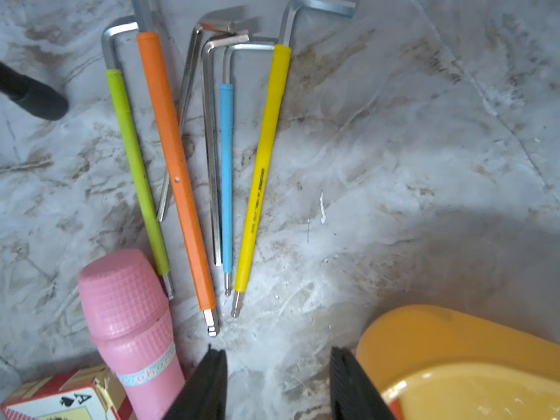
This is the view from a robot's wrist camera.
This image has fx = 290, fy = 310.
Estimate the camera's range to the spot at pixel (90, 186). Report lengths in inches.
7.5 in
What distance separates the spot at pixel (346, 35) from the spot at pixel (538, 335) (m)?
0.205 m
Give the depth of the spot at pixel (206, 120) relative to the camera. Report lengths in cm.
16.9 cm
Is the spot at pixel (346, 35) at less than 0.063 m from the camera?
no
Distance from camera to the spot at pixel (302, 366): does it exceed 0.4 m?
no
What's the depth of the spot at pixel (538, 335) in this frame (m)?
0.182 m
